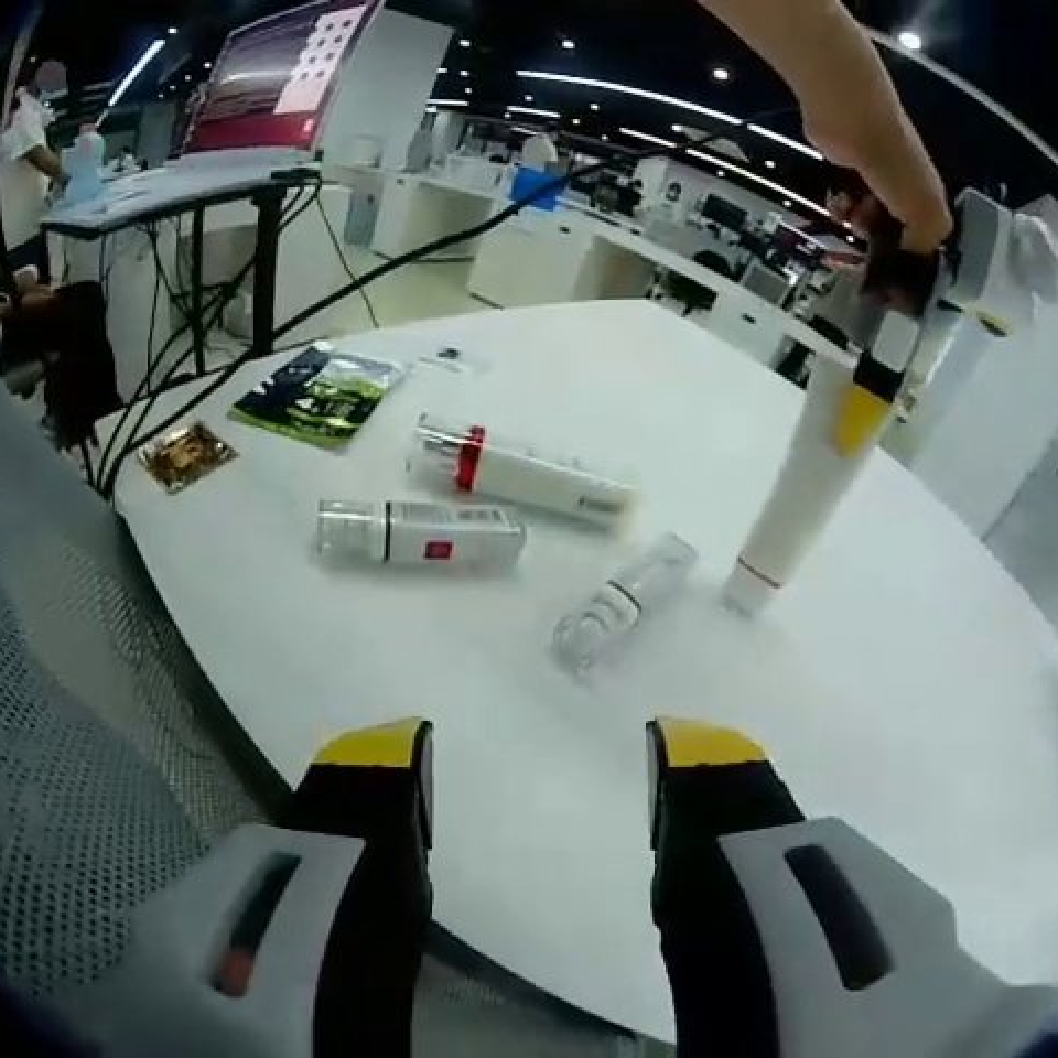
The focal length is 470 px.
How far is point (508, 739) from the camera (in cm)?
20.4
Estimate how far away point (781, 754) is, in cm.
23.4
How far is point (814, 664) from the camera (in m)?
0.301
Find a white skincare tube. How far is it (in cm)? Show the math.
Position in the image: (479, 461)
Endpoints: (415, 445), (635, 500)
Size in the image = sqrt((635 - 415)^2 + (500 - 445)^2) = 227 px
Real size: about 16.2 cm
Distance = focal length * real size / size in the image = 470 * 16.2 / 227 = 33.5 cm
